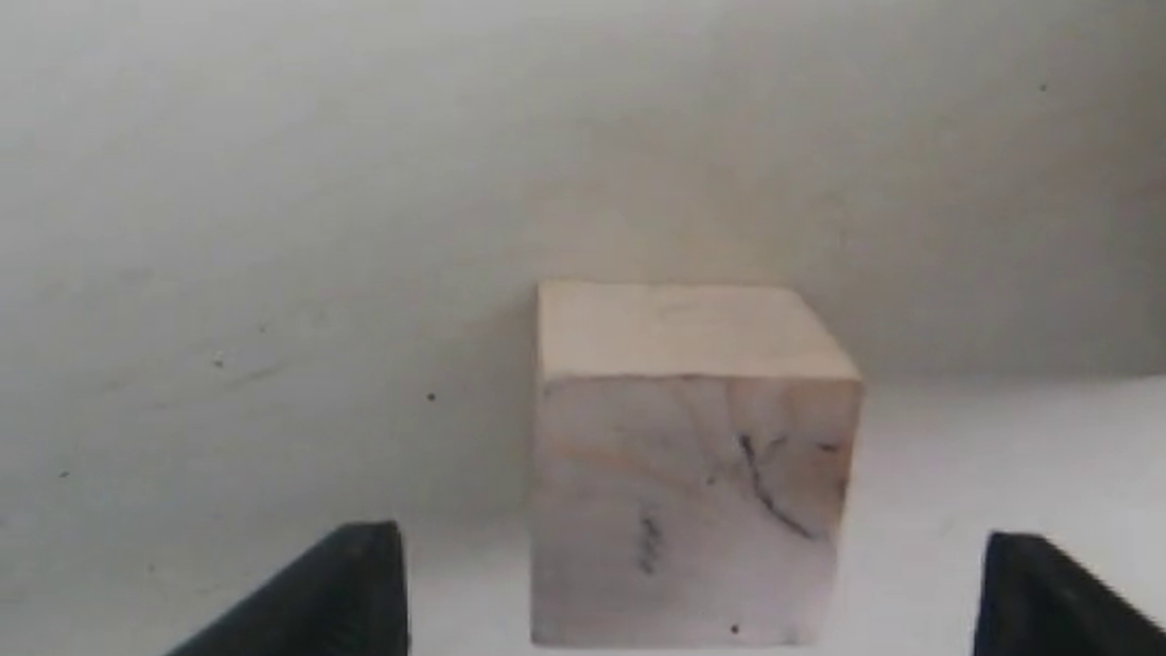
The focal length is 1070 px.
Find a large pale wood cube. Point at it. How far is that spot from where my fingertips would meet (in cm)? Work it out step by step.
Where the fingertips would meet: at (707, 608), depth ≈ 12.0 cm
Large pale wood cube: at (694, 426), depth ≈ 13.2 cm
Ahead = object depth - fingertip depth = 13.2 - 12.0 = 1.2 cm
Right of the fingertips ≈ -0.2 cm
Down from the fingertips ≈ -1.9 cm
Total distance = √(ahead² + right² + down²) = √(1.2² + (-0.2)² + (-1.9)²) = 2.3 cm
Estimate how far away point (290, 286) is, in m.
0.158
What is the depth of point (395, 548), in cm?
11.5
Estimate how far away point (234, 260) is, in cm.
15.6
